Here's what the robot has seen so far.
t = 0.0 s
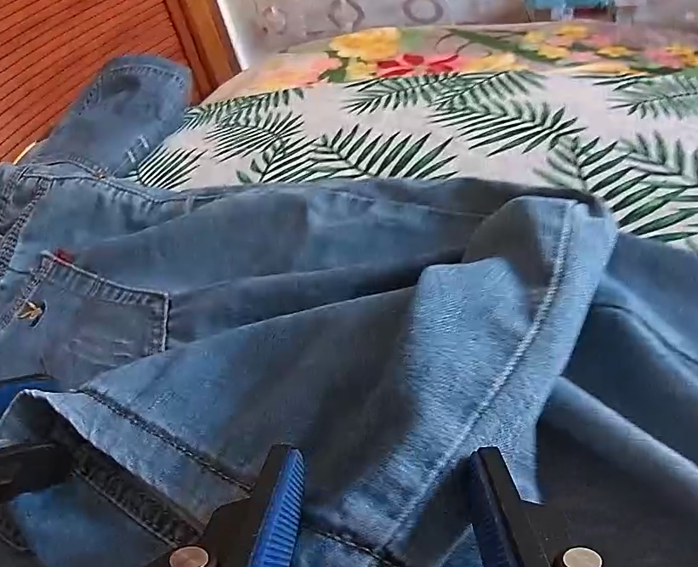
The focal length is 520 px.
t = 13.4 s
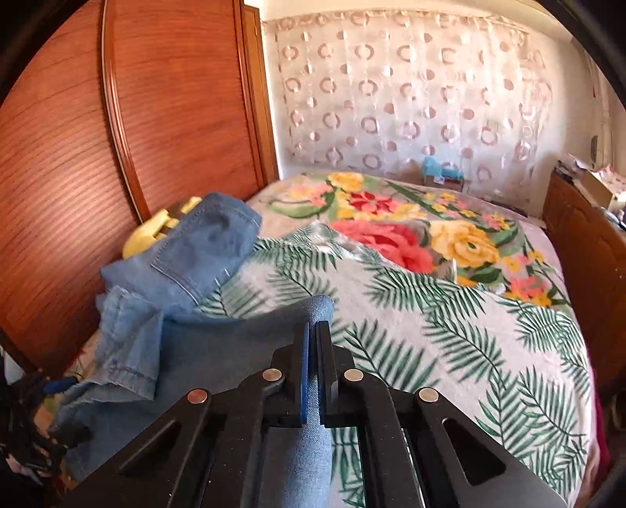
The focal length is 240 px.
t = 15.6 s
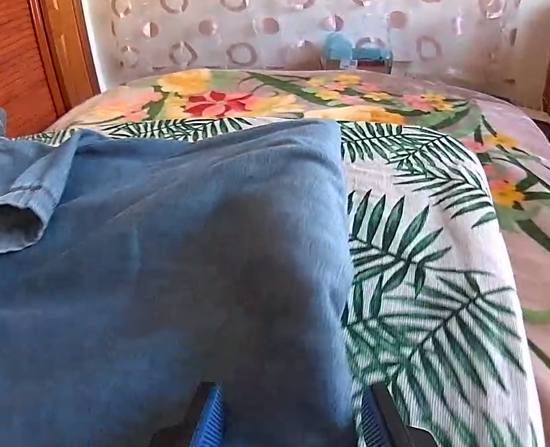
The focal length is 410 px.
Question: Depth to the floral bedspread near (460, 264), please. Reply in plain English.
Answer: Depth: 20.3cm.

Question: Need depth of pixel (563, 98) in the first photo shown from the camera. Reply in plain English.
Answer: It's 40.4cm away.

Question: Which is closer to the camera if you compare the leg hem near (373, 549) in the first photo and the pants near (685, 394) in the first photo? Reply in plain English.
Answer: The nearer one is the leg hem.

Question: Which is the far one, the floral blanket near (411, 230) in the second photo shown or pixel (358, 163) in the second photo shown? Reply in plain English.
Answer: I'd go with pixel (358, 163) in the second photo shown.

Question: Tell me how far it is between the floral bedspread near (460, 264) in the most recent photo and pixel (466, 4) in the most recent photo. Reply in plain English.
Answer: Close to 186.0cm.

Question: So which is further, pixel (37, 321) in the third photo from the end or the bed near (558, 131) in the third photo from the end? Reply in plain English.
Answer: I think the bed near (558, 131) in the third photo from the end.

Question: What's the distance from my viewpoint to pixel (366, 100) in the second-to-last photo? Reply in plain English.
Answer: 146.1cm from the camera.

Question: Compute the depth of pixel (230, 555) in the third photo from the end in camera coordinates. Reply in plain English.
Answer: I'd estimate 7.9cm.

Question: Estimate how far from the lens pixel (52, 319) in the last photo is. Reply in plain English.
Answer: The camera is 15.1cm from pixel (52, 319) in the last photo.

